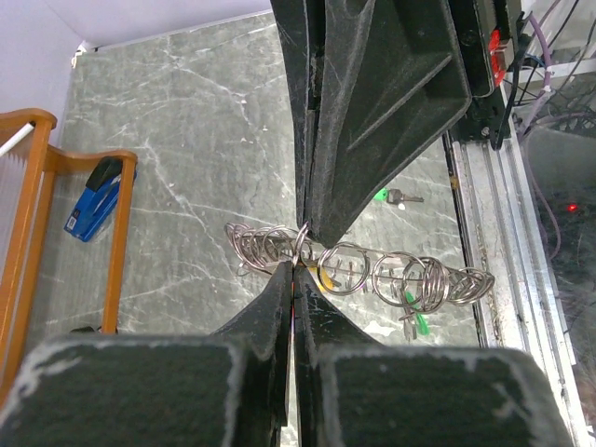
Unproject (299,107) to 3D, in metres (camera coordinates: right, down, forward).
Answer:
(0.001, -0.042, 0.129)

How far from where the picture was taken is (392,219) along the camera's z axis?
53.1 centimetres

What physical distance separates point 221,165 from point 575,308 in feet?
1.79

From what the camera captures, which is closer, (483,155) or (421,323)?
(421,323)

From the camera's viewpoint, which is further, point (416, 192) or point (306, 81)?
point (416, 192)

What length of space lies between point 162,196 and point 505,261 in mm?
539

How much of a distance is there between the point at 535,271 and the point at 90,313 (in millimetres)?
666

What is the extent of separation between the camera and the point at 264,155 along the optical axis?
60.9 centimetres

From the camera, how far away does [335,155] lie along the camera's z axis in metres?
0.12

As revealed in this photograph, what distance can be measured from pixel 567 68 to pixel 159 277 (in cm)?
103.7

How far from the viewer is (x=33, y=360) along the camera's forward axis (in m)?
0.04

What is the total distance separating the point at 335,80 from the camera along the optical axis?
11.2 cm

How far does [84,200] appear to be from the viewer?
0.60m

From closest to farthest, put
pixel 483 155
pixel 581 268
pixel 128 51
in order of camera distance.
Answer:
pixel 581 268 → pixel 483 155 → pixel 128 51

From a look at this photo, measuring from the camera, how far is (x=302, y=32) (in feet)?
0.40

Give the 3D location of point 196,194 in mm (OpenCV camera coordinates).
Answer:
(-171, -54, 616)

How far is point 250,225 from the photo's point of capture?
0.58 m

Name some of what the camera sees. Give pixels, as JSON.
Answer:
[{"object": "keyring", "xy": [372, 275]}]
